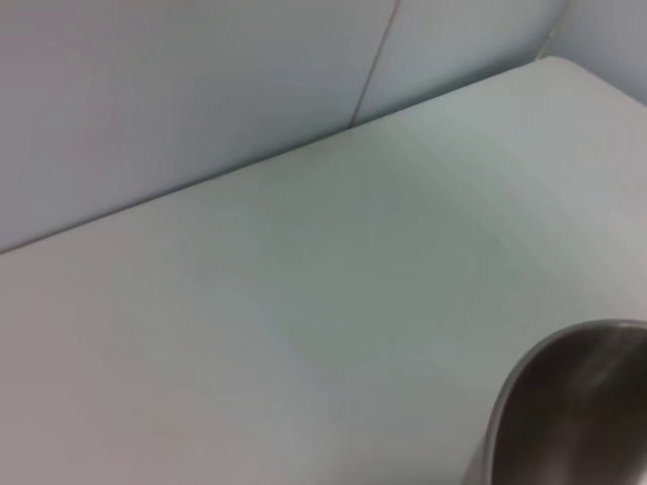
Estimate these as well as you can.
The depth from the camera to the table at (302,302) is 34cm.
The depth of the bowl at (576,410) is 28cm.
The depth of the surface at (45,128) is 28cm.
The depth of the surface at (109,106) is 30cm.
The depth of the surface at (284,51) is 37cm.
